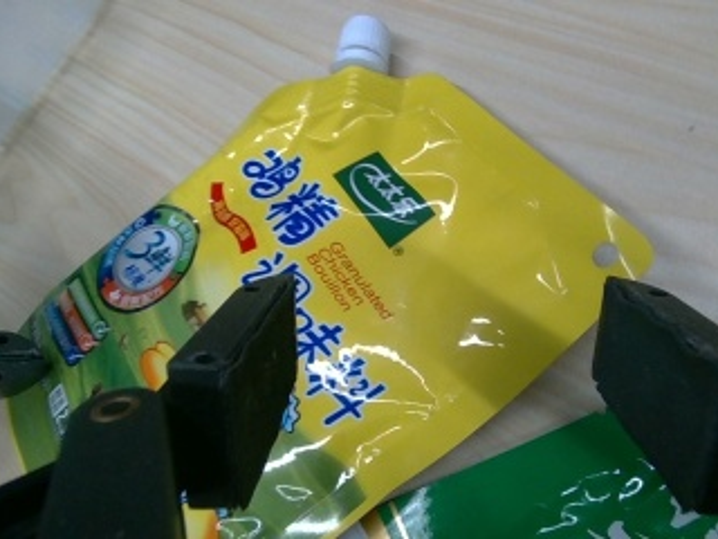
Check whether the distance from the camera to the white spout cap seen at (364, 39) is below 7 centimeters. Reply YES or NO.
NO
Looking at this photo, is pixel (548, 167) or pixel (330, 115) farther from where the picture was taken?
pixel (330, 115)
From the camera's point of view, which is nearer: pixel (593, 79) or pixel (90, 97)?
pixel (593, 79)
